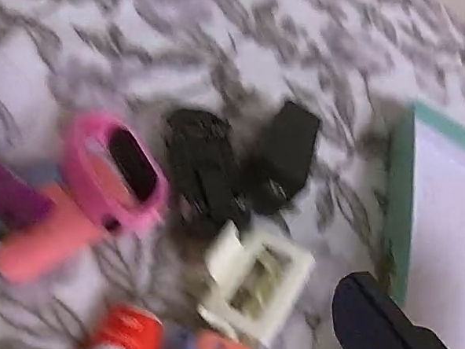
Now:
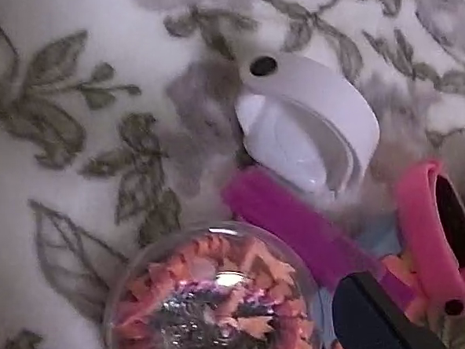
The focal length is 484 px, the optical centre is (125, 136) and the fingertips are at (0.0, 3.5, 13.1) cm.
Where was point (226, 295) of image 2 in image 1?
out of view
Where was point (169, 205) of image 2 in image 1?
out of view
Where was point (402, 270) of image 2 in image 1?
[63, 198]
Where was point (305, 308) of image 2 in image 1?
out of view
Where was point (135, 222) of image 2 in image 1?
out of view
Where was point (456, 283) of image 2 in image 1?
[108, 205]
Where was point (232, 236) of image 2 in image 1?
out of view
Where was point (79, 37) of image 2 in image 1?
out of view
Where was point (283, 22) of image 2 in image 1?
out of view
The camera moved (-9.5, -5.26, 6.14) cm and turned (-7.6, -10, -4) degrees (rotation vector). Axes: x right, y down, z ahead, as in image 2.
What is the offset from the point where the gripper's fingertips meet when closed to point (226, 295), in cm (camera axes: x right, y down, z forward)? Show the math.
Match in image 1: out of view, so can't triangulate
Depth by eye ≈ 14.1 cm
Right of the camera ≈ 3.1 cm
Down from the camera ≈ 4.9 cm
Offset = (right, down, depth) - fingertips = (3.1, 4.9, 14.1) - (0.0, 3.5, 13.1) = (3.1, 1.4, 1.0) cm
Between the fingers? maybe
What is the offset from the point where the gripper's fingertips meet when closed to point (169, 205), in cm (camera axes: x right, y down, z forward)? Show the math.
Match in image 1: out of view, so can't triangulate
Depth by eye ≈ 17.8 cm
Right of the camera = (x - centre x) · depth / focal length = (169 - 125) · 17.8 / 484 = 1.6 cm
Down from the camera = (y - centre y) · depth / focal length = (205 - 136) · 17.8 / 484 = 2.5 cm
Offset = (right, down, depth) - fingertips = (1.6, 2.5, 17.8) - (0.0, 3.5, 13.1) = (1.6, -1.0, 4.7) cm
Between the fingers? no
